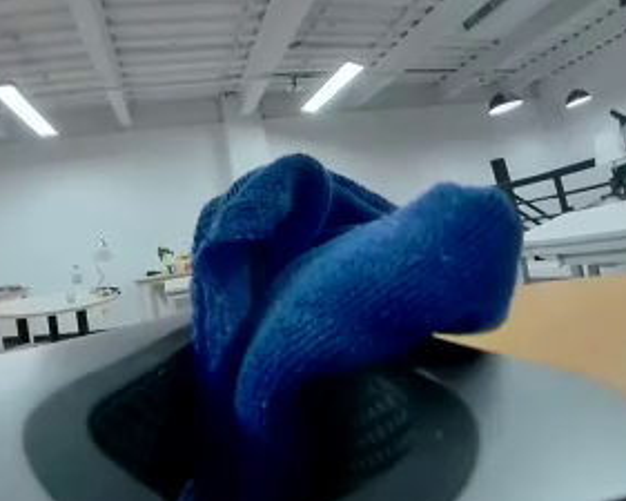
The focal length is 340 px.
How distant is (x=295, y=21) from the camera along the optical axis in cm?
213.1

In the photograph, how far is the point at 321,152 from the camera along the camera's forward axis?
4.01 meters

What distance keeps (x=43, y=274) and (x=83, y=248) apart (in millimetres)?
538

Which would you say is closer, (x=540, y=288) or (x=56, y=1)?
(x=540, y=288)

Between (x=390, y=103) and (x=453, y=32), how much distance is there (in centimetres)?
138.7

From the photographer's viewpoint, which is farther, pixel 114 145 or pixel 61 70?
pixel 114 145

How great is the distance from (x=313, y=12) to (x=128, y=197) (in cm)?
271.5

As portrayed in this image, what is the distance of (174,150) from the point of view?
3462 mm

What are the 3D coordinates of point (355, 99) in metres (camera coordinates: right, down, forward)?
(0.587, -1.892, 4.013)

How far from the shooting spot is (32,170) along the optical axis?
113.45 inches

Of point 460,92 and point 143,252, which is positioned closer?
point 143,252

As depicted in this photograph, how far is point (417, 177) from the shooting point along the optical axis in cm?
437.8

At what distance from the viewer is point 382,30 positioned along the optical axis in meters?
3.01

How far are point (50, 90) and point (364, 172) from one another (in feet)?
12.54

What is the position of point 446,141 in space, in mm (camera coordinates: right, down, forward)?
(1919, -1433, 4489)

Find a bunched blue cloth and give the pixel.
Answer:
(319, 283)

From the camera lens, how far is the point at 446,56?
3.66 m

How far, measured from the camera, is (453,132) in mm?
4510
